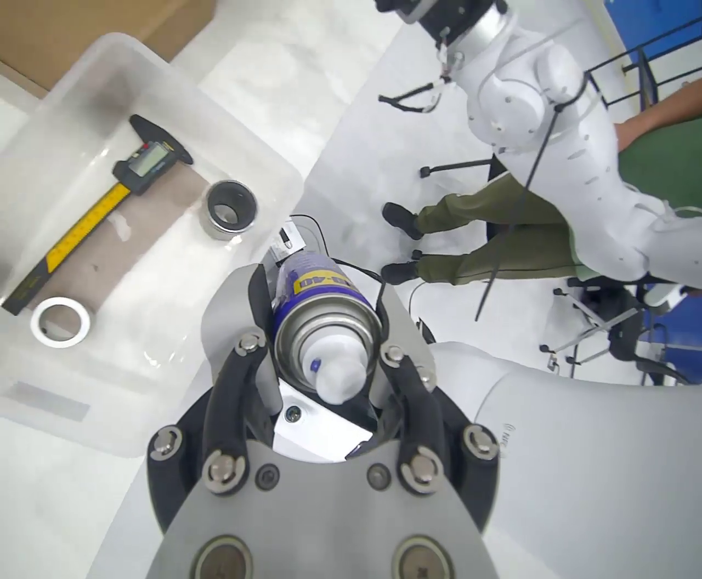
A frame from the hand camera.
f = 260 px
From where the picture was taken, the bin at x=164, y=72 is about 20 cm away.
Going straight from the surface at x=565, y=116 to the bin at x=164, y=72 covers 38 cm.
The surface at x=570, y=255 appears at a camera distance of 69 cm.
